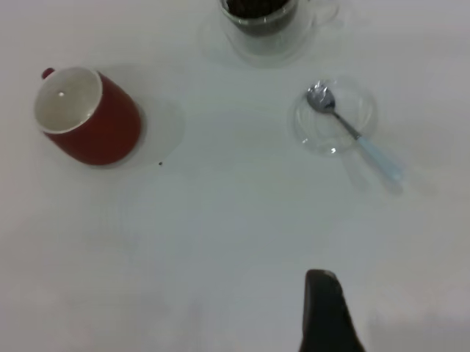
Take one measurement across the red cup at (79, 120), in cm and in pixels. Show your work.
Real span ~ 8.8 cm
Edge pixels: (59, 147), (111, 81)
Span in pixels = sqrt((111 - 59)**2 + (147 - 81)**2) = 84 px
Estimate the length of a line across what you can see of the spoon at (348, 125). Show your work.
Real span ~ 13.9 cm
Edge pixels: (310, 87), (402, 179)
Span in pixels = sqrt((402 - 310)**2 + (179 - 87)**2) = 130 px
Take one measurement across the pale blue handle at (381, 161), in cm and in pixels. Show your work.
Real span ~ 5.8 cm
Edge pixels: (359, 138), (400, 180)
Span in pixels = sqrt((400 - 359)**2 + (180 - 138)**2) = 59 px
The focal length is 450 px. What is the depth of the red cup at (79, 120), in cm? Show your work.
Depth = focal length * real span / span in pixels = 450 * 8.8 / 84 = 47.1 cm
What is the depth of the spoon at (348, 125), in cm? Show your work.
Depth = focal length * real span / span in pixels = 450 * 13.9 / 130 = 48.1 cm
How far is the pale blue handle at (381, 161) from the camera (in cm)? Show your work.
Depth = focal length * real span / span in pixels = 450 * 5.8 / 59 = 44.2 cm
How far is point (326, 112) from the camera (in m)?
0.475
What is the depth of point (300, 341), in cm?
40.5
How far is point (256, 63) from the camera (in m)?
0.519
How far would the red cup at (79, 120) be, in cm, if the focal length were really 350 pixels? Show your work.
Depth = focal length * real span / span in pixels = 350 * 8.8 / 84 = 36.7 cm
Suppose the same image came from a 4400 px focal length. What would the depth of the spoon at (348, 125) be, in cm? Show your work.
Depth = focal length * real span / span in pixels = 4400 * 13.9 / 130 = 470.5 cm
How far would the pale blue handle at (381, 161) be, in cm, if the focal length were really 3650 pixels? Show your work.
Depth = focal length * real span / span in pixels = 3650 * 5.8 / 59 = 358.8 cm
